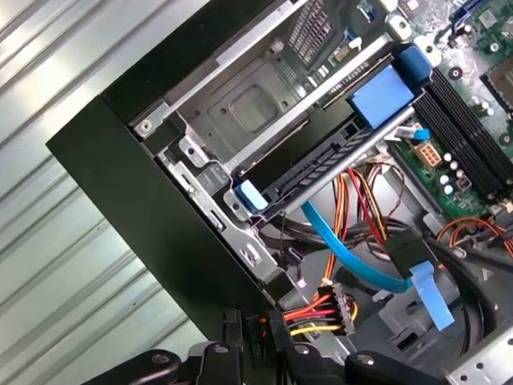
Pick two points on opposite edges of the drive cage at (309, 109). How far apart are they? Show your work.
Real size: about 13.8 cm
Opposite edges: (196, 206), (408, 26)
Apparent size = sqrt((408 - 196)^2 + (206 - 26)^2) = 278 px
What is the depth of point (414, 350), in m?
0.321
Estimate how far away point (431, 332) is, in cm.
32.7
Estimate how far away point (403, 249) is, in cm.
14.0
